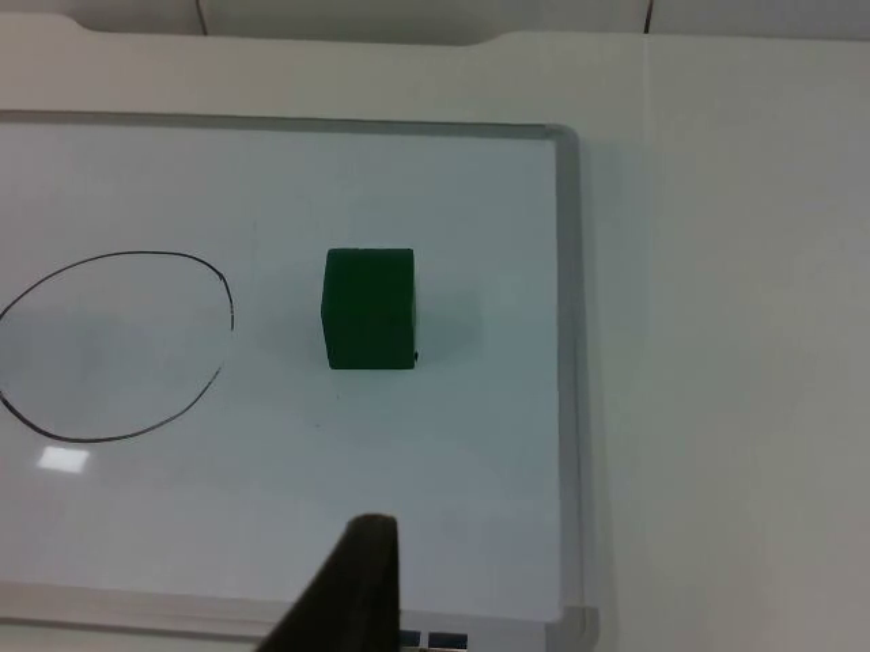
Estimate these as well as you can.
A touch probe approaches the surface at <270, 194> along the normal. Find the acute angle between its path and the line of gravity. 0°
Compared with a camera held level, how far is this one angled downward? 49°
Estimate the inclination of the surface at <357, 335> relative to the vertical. 2°
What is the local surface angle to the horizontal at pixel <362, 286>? 1°
